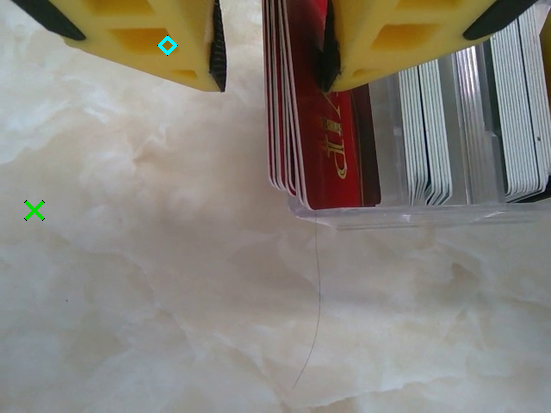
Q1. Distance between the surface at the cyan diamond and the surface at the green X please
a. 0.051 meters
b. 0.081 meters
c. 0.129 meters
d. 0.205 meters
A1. c

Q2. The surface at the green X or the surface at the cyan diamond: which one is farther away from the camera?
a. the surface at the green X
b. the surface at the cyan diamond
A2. a

